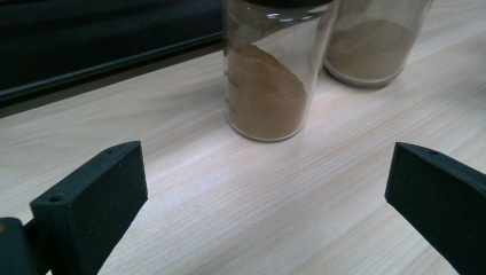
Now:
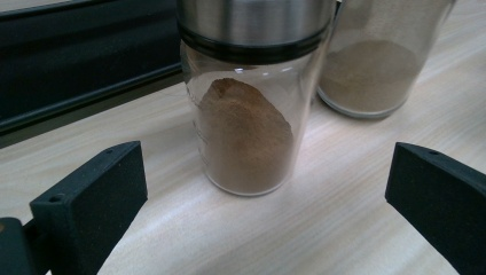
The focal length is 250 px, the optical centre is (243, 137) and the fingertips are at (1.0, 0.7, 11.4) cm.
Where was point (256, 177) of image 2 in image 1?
[274, 123]
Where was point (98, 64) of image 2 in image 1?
[127, 37]
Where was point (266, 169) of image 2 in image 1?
[283, 117]
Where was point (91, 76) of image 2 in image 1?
[122, 46]
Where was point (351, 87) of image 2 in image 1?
[354, 56]
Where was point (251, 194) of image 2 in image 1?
[270, 139]
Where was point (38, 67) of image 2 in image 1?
[73, 37]
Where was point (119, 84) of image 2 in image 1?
[146, 53]
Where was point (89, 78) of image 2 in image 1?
[121, 48]
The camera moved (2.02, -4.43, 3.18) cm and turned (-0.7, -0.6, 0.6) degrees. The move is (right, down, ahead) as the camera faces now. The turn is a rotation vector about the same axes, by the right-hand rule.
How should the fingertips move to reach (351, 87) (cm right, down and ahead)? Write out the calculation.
Same point in image 1: (354, 56)
Lens distortion: small
Corrected for the turn = (354, 56) rotated by (0.7, 0.6, -0.6) degrees = (357, 51)
Disparity in y = 51 - 87 = -36 px
Pixels from centre = 51 - 137 = -86 px
Depth = (focal length × move down - pixels from centre × move ahead) / disparity = (250 × (-4.43) - (-86) × 3.18) / (-36) = (-1107.5 - (-273.48)) / (-36) = -834.02 / (-36) = 23.2 cm
Right of the camera = (x - centre x) × depth / focal length = (351 - 243) × 23.2 / 250 = 10.0 cm
Down from the camera = (y - centre y) × depth / focal length = (87 - 137) × 23.2 / 250 = -4.6 cm
From the fingertips = (right, down, depth) - fingertips = (10.0, -4.6, 23.2) - (1.0, 0.7, 11.4) = (9.0, -5.3, 11.8) cm
Would the fingertips close on that exact spot? no
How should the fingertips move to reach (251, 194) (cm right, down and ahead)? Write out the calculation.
Same point in image 1: (270, 139)
Lens distortion: small
Corrected for the turn = (270, 139) rotated by (0.7, 0.6, -0.6) degrees = (273, 136)
Disparity in y = 136 - 194 = -58 px
Pixels from centre = 136 - 137 = -1 px
Depth = (focal length × move down - pixels from centre × move ahead) / disparity = (250 × (-4.43) - (-1) × 3.18) / (-58) = (-1107.5 - (-3.18)) / (-58) = -1104.32 / (-58) = 19.0 cm
Right of the camera = (x - centre x) × depth / focal length = (251 - 243) × 19.0 / 250 = 0.6 cm
Down from the camera = (y - centre y) × depth / focal length = (194 - 137) × 19.0 / 250 = 4.3 cm
From the fingertips = (right, down, depth) - fingertips = (0.6, 4.3, 19.0) - (1.0, 0.7, 11.4) = (-0.4, 3.6, 7.6) cm
Would the fingertips close on that exact spot? no
